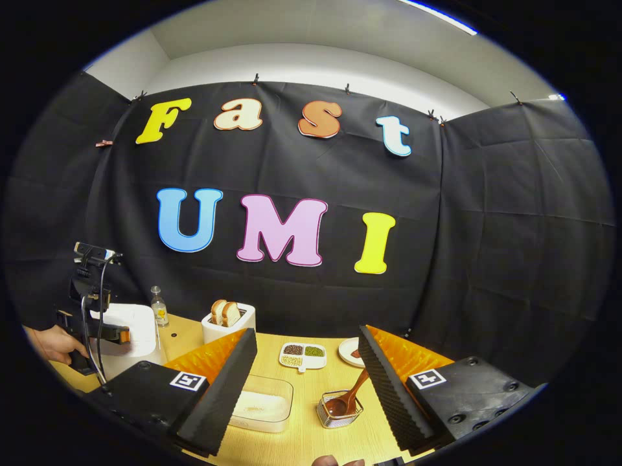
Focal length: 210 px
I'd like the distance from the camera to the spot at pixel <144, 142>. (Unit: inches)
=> Around 27.3 inches.
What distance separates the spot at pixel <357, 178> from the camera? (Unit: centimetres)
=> Around 88.1 centimetres.
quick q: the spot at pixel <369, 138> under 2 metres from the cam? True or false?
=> True.
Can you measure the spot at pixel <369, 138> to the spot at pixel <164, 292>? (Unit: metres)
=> Around 1.305 metres.
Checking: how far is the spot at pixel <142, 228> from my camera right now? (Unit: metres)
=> Around 0.734 metres.
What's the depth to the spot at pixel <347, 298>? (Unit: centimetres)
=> Around 87.9 centimetres.
